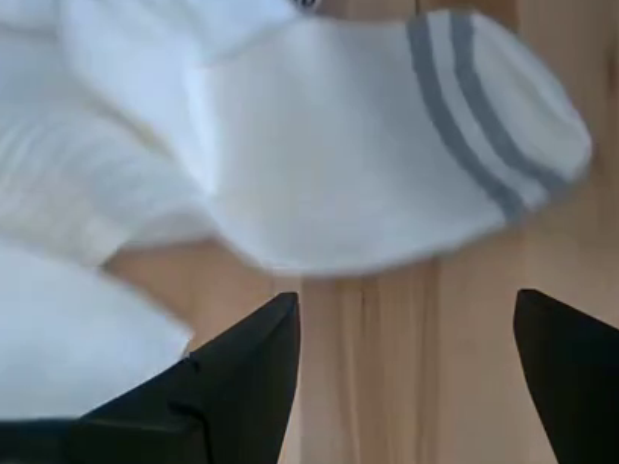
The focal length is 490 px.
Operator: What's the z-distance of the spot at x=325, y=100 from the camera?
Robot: 17.5 centimetres
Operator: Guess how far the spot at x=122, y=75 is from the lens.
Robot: 16.9 centimetres
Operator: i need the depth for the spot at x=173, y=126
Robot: 16.8 centimetres
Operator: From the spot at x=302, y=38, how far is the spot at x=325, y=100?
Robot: 2.2 centimetres
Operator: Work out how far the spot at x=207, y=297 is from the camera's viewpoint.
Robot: 19.4 centimetres
